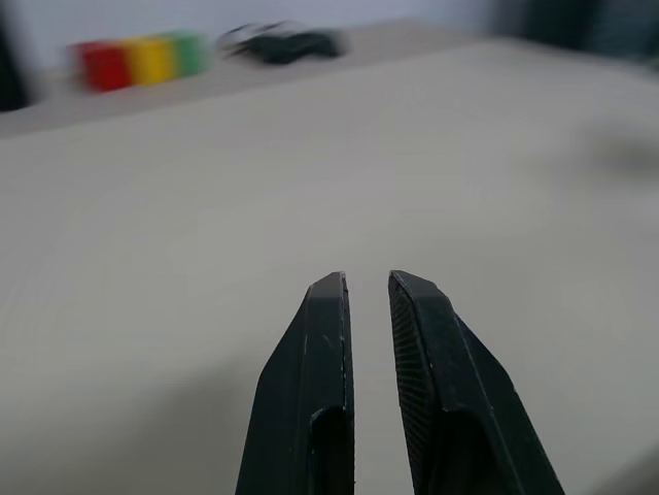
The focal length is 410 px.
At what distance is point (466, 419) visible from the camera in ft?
0.192

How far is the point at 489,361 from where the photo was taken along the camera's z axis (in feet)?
0.219

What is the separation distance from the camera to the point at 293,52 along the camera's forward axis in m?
0.540

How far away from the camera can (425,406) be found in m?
0.064

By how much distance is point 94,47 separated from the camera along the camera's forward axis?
405mm

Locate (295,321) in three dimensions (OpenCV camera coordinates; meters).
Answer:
(-0.006, 0.013, 0.075)

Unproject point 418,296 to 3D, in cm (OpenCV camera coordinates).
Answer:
(1.7, 0.9, 7.8)

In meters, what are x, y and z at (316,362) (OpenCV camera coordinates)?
(-0.002, 0.018, 0.064)

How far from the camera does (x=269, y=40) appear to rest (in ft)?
1.778

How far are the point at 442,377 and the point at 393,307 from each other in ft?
0.100

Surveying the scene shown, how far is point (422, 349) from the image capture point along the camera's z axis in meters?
0.068

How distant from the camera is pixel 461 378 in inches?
2.47

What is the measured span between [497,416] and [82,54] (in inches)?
19.41

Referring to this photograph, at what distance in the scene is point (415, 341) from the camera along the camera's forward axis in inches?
2.79

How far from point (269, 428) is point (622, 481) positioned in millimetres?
142

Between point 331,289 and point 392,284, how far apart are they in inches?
0.71

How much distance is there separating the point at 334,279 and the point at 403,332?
18mm
